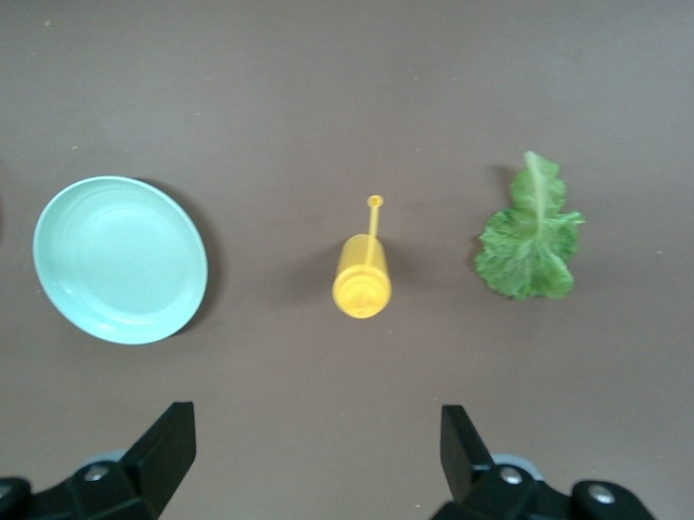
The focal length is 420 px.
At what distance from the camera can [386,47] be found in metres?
0.433

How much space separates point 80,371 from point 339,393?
1.110 feet

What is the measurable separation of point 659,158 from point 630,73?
0.098 meters

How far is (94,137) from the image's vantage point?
1.524 feet

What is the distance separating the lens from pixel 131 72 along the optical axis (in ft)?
1.464

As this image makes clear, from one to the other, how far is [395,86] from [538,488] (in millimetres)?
417

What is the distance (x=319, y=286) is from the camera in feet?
1.644

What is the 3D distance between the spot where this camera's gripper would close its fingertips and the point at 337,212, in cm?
33.5

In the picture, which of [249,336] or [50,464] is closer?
[249,336]

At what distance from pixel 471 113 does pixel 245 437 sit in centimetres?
49.0

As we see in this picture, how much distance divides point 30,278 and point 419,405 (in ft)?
1.669

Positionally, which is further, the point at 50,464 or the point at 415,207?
the point at 50,464

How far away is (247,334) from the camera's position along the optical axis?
520 millimetres

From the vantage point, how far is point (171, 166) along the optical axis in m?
0.470

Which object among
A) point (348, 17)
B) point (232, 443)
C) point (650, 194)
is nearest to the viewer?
point (348, 17)

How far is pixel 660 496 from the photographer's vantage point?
1.846 feet

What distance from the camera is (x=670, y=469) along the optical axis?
1.807 ft

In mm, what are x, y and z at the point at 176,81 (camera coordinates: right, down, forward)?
(-186, -193, 447)

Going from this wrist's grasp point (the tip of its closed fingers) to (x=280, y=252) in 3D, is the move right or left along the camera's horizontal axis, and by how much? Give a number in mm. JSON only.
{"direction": "left", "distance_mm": 70}

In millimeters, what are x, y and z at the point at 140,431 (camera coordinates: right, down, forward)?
(-282, 230, 562)

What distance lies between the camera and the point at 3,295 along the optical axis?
0.517 m

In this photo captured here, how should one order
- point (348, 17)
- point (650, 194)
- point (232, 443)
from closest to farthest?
point (348, 17) → point (650, 194) → point (232, 443)

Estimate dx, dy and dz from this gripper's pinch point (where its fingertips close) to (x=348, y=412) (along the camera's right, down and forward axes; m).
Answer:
(0.010, 0.136, 0.380)

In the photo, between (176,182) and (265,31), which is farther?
(176,182)

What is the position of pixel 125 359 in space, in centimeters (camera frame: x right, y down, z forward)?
(-28.8, 12.5, 53.5)

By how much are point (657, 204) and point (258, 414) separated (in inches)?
21.28

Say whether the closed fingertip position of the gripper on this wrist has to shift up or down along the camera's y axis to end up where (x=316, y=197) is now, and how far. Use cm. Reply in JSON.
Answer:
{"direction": "up", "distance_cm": 13.2}
